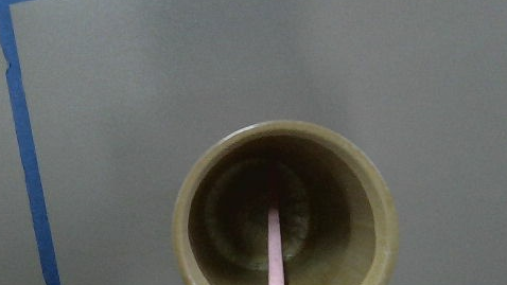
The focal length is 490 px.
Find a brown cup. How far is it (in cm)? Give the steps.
Position in the image: (347, 283)
Edge pixels: (173, 233), (397, 233)
Size in the image = 397 - 173 = 224 px
True size ~ 8.1 cm
Distance from the camera = focal length * true size / size in the image = 490 * 8.1 / 224 = 17.7 cm
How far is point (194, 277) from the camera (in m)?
0.18
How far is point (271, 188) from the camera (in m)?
0.28
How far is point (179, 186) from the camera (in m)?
0.31
